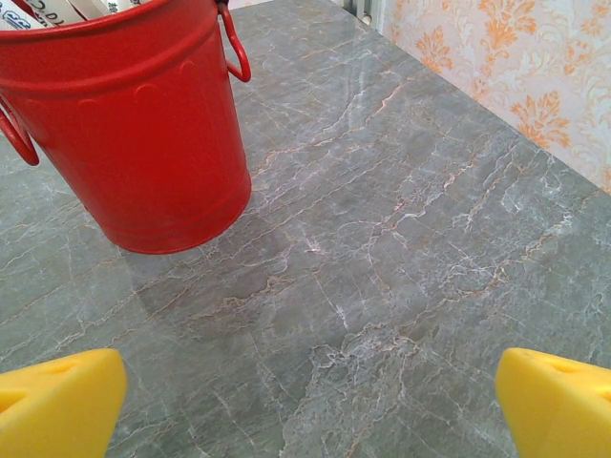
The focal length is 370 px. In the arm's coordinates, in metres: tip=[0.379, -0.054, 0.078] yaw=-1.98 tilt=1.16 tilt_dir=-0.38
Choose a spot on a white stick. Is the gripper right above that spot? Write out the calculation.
White stick: at (26, 21)
Where the gripper would land: (321, 427)
Offset right in the image: about -0.092 m
Offset up in the image: about 0.099 m
Image right, in the arm's axes = (cos(yaw), sin(yaw)) = (cos(-1.98), sin(-1.98)) = (-0.398, -0.917)
Image up, in the arm's axes = (-sin(yaw), cos(yaw)) = (0.917, -0.398)
Move = offset right * image right + offset up * image up = -0.092 * (-0.398, -0.917) + 0.099 * (0.917, -0.398) = (0.127, 0.045) m
Target = tip + move = (0.379, -0.054) + (0.127, 0.045) = (0.506, -0.009) m
Distance to move = sqrt(0.127^2 + 0.045^2) = 0.135 m
Lined up (within 0.02 m)? 0.135 >= 0.02, so no
